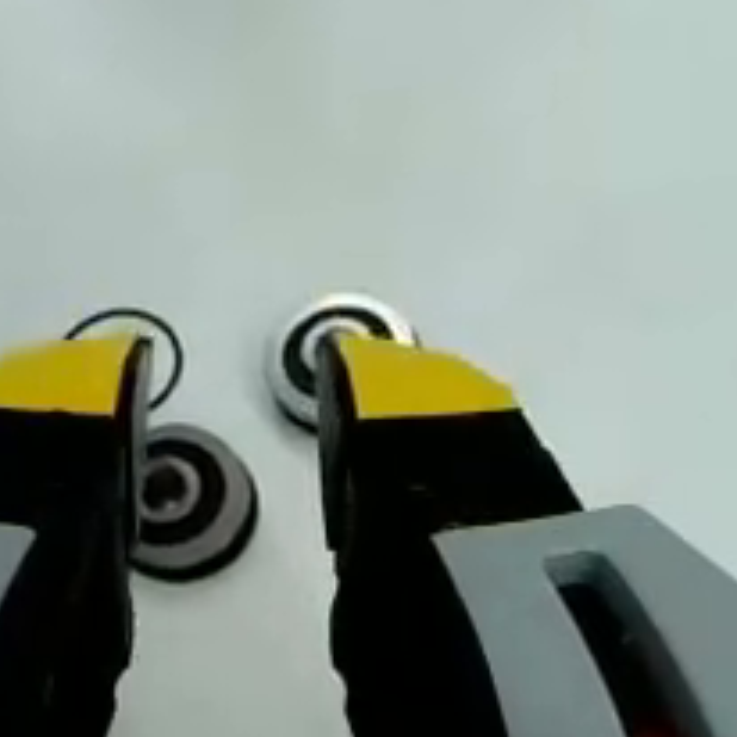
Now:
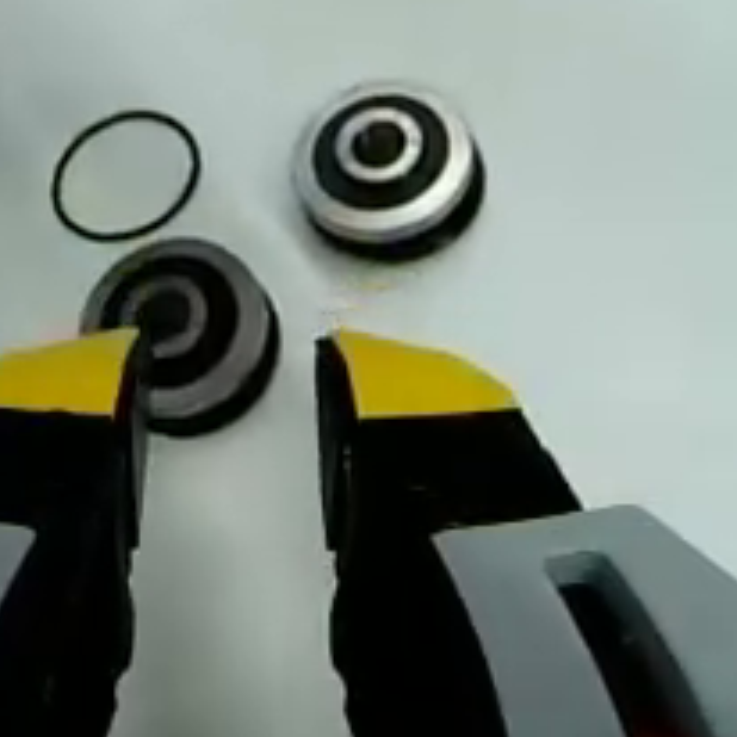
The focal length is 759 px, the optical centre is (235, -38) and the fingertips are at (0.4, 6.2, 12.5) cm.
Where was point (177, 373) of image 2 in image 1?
[171, 534]
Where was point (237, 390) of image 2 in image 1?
[225, 546]
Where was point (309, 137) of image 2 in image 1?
[278, 339]
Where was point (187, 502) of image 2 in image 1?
[174, 653]
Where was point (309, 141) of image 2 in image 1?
[279, 343]
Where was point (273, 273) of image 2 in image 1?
[253, 454]
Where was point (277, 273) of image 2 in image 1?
[256, 454]
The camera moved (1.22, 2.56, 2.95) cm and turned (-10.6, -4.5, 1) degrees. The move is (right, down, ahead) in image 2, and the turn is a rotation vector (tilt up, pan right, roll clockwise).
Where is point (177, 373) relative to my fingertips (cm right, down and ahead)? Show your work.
Match in image 1: (171, 534)
Lens distortion: too large to triangulate
Estimated depth ≈ 13.8 cm
Right of the camera ≈ -1.2 cm
Down from the camera ≈ 8.4 cm
From the fingertips = (right, down, depth) − fingertips = (-1.2, 8.4, 13.8) − (0.4, 6.2, 12.5) = (-1.6, 2.2, 1.3) cm
Between the fingers? no
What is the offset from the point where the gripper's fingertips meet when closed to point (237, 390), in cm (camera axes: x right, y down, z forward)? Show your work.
Match in image 1: (225, 546)
Lens distortion: noticeable, but triangulation still works here
Corrected for the turn = (225, 546) rotated by (10.6, 4.5, -1) degrees = (291, 349)
Parallax in x = 291 − 237 = 54 px
Pixels from centre = 291 − 235 = 56 px
Depth = (focal length × move right − pixels from centre × move ahead) / parallax = (759 × 1.22 − 56 × 2.95) / 54 = (925.98 − 165.2) / 54 = 760.78 / 54 = 14.1 cm
Right of the camera ≈ 0.1 cm
Down from the camera ≈ 8.9 cm
From the fingertips = (right, down, depth) − fingertips = (0.1, 8.9, 14.1) − (0.4, 6.2, 12.5) = (-0.3, 2.7, 1.6) cm
Between the fingers? no
